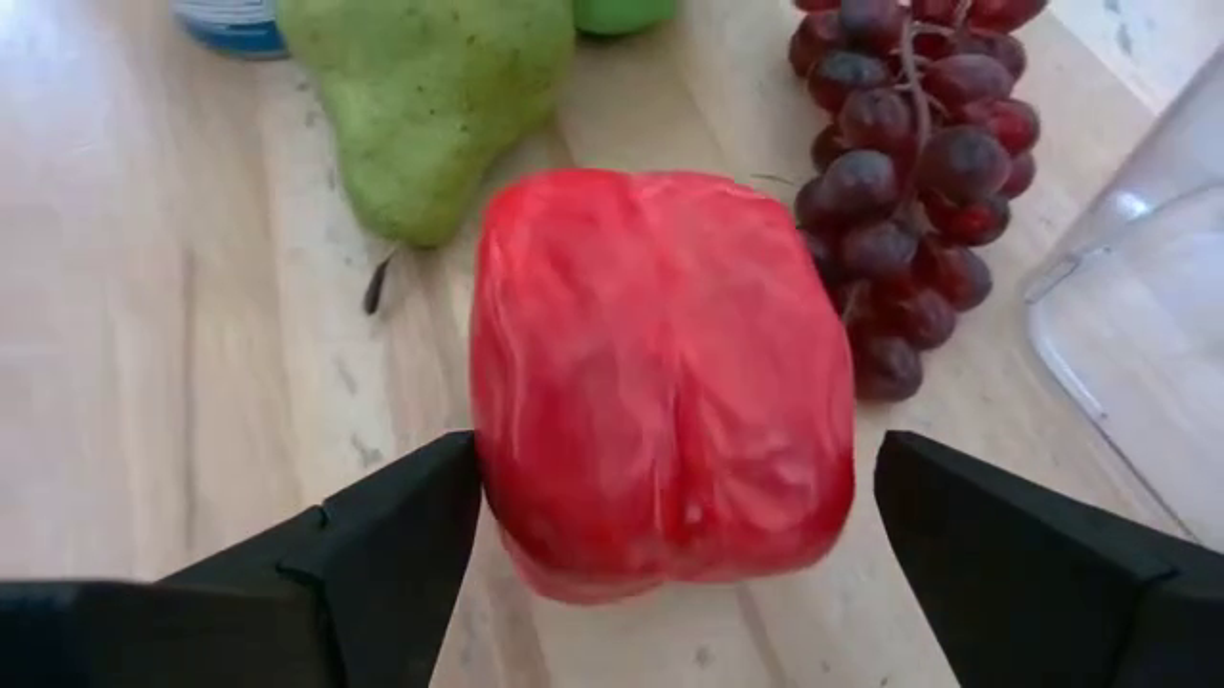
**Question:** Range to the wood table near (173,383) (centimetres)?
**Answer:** 16.3

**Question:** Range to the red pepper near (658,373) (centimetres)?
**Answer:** 9.5

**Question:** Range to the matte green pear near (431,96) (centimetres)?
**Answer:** 15.4

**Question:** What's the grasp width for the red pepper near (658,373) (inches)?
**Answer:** 2.4

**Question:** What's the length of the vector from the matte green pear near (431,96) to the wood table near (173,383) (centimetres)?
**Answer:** 10.2

